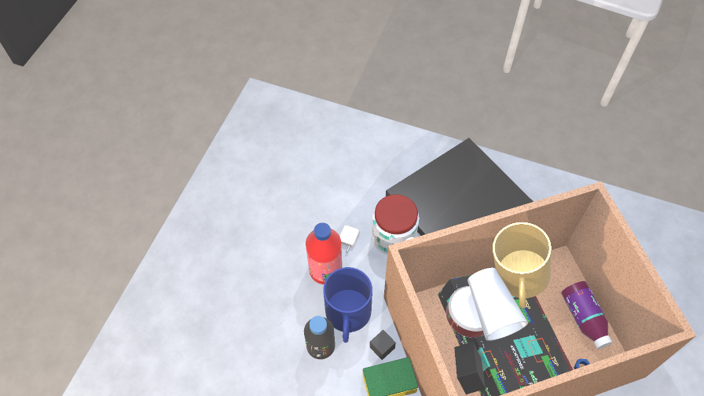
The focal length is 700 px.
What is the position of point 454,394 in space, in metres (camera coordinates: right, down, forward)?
(0.153, 0.293, 1.036)

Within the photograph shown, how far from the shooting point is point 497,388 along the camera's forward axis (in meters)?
1.157

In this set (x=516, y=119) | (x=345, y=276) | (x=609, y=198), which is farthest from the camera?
(x=516, y=119)

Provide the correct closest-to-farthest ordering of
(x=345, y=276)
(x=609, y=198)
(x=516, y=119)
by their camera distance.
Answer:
(x=609, y=198) < (x=345, y=276) < (x=516, y=119)

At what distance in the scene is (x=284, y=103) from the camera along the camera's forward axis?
1.601 metres

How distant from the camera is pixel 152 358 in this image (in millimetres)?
1292

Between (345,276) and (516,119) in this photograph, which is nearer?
(345,276)

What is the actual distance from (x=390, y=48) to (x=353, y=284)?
1.595 m

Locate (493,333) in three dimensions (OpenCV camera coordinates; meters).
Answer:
(0.238, 0.227, 1.166)

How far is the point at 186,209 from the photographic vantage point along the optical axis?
145.7 centimetres

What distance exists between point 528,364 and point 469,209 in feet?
1.159

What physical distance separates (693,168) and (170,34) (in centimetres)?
202.2

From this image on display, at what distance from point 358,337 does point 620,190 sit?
0.644m

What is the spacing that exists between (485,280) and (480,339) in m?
0.119

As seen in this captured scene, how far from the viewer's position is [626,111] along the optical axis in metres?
2.567

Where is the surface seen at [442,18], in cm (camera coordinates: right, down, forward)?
(36.7, -72.6, 281.5)

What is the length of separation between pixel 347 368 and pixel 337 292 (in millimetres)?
149

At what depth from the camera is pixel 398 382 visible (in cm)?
123.1

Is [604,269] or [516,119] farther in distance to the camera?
[516,119]

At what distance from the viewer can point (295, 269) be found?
4.545 feet

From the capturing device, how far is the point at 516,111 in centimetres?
256.9

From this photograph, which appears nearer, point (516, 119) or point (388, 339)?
point (388, 339)

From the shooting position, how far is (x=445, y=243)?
1201 mm
